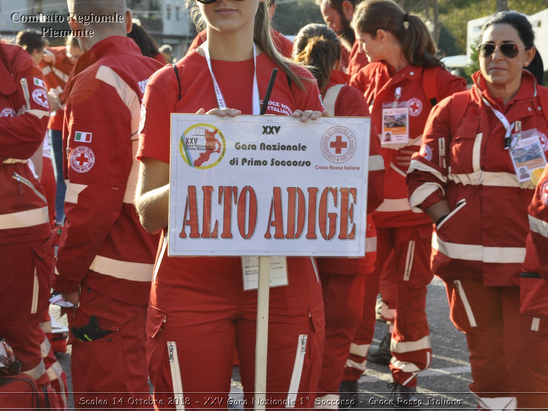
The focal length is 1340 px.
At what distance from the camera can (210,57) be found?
486 cm

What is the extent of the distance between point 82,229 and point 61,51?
37.0ft

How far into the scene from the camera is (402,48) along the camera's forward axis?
9.71 meters

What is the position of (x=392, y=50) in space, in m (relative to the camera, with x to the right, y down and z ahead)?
(0.87, -1.14, 9.82)

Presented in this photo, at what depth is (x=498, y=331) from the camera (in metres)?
7.55

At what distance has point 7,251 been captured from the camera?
7399 mm

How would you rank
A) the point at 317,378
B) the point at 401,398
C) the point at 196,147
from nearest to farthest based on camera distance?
the point at 196,147
the point at 317,378
the point at 401,398

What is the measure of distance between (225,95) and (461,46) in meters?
18.5

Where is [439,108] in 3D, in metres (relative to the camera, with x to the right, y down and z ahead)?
(0.97, -0.57, 7.84)

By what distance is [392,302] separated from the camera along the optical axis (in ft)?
34.9

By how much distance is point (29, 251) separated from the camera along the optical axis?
7.56m

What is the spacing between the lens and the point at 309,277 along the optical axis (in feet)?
15.8

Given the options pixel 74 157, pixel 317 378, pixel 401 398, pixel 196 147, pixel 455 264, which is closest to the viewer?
pixel 196 147

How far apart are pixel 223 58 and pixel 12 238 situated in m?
2.93

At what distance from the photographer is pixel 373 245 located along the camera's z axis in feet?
26.6

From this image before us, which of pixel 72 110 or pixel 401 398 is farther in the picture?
pixel 401 398

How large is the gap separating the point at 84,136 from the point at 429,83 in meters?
3.80

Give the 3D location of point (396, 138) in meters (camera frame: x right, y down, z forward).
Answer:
(0.86, -0.47, 9.45)

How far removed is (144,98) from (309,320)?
3.20ft

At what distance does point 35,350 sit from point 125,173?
5.52 ft

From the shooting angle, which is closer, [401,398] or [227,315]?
[227,315]

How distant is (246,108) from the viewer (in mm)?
4761

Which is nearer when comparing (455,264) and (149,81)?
(149,81)
